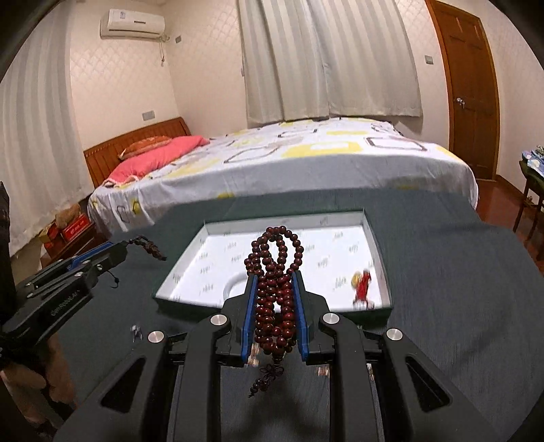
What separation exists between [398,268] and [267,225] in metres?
0.25

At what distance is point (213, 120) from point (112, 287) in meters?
2.14

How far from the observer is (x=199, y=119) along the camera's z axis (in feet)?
6.64

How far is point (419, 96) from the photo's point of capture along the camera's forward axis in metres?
1.26

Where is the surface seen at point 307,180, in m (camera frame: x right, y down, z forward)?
(0.095, -0.139, 0.593)

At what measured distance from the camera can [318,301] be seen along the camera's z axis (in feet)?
0.30

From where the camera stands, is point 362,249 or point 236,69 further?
point 236,69

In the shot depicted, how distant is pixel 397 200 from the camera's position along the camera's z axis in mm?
442

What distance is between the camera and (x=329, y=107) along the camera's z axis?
1.61 m

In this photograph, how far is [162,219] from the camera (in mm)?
631

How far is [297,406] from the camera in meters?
0.14

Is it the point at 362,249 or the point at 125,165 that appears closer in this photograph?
the point at 362,249

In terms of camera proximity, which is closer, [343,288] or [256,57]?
[343,288]

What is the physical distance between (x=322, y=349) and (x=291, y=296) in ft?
0.15

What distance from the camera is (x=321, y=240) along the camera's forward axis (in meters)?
0.36

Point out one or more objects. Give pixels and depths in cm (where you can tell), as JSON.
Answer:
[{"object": "white-lined box", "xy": [221, 261], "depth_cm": 35.9}, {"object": "ring", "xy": [135, 332]}, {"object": "white bangle", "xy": [234, 282]}]

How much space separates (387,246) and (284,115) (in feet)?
5.90

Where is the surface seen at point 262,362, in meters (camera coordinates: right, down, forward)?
(-0.014, 0.148, 0.196)
